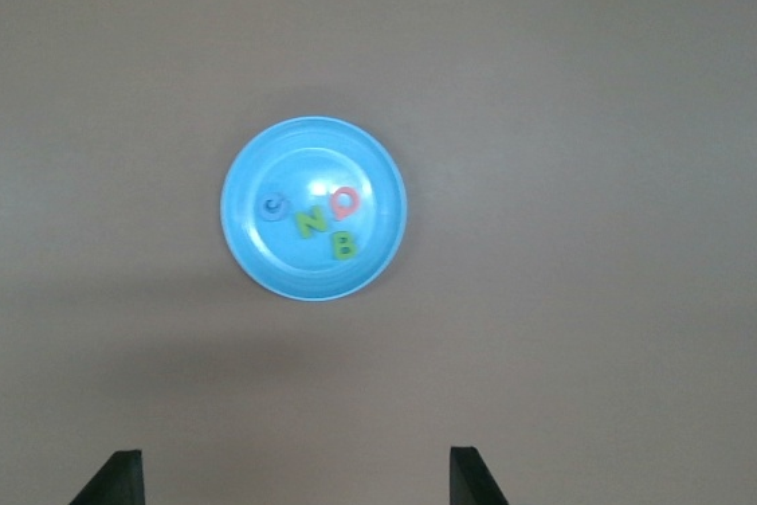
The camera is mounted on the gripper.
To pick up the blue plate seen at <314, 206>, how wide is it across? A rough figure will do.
8 inches.

